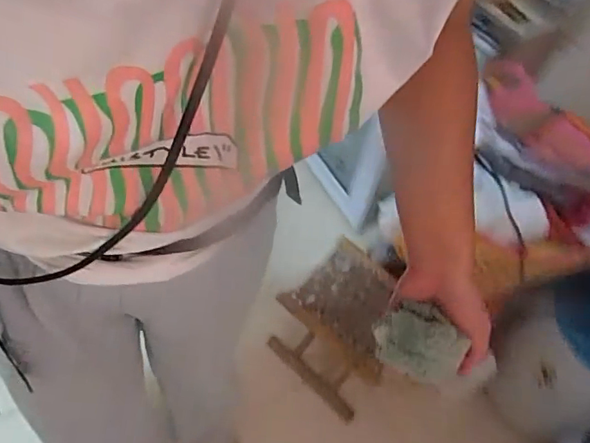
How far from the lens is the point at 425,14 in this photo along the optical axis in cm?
24.2

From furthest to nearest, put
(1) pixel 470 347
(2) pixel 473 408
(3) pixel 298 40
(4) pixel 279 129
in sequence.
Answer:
(2) pixel 473 408 > (1) pixel 470 347 > (4) pixel 279 129 > (3) pixel 298 40

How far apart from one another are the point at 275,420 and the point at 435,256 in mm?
1008

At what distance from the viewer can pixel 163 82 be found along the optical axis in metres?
0.219

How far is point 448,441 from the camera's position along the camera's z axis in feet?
4.234

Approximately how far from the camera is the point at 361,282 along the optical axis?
1.225 m

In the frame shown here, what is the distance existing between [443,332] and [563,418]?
0.801 metres

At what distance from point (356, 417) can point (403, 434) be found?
0.127 m

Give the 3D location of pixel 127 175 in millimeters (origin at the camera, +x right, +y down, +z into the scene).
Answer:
(-98, -27, 273)

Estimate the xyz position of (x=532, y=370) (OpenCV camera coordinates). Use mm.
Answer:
(550, 349, 1169)

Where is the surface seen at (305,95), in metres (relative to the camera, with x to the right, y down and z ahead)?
(0.005, -0.065, 0.256)

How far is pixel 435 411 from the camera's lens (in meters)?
1.326

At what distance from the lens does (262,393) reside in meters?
1.351

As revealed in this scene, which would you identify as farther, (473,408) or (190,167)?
(473,408)

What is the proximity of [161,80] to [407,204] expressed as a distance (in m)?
0.325

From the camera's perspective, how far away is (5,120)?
19.5 centimetres

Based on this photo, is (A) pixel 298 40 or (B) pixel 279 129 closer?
(A) pixel 298 40

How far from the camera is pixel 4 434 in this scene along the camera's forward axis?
1.044 m

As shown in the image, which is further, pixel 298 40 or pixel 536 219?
pixel 536 219

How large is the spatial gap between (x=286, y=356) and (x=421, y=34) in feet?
4.064

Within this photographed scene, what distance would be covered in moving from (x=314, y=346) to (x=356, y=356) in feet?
0.965

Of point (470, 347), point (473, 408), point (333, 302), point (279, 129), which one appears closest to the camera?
point (279, 129)

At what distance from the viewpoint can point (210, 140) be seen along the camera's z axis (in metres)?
0.270
